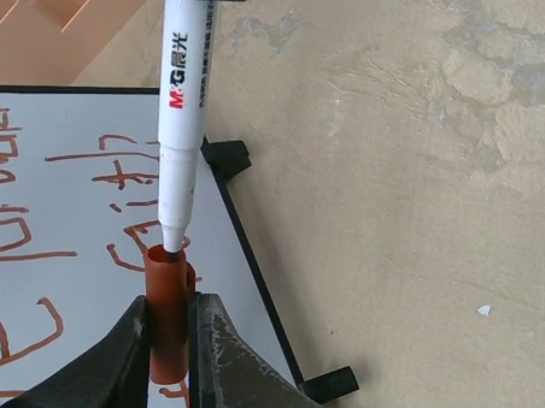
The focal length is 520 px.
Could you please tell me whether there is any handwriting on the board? Yes, there is handwriting on the board.
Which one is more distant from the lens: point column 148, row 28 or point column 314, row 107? Point column 148, row 28 is further away.
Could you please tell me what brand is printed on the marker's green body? The body is white; it reads M&G.
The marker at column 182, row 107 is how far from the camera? Roughly 0.11 metres from the viewpoint.
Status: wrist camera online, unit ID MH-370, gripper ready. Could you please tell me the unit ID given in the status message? The unit ID is MH-370.
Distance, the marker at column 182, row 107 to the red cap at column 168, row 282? It's about 0.05 metres.
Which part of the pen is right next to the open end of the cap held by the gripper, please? The pen's tip.
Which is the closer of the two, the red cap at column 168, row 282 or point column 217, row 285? The red cap at column 168, row 282.
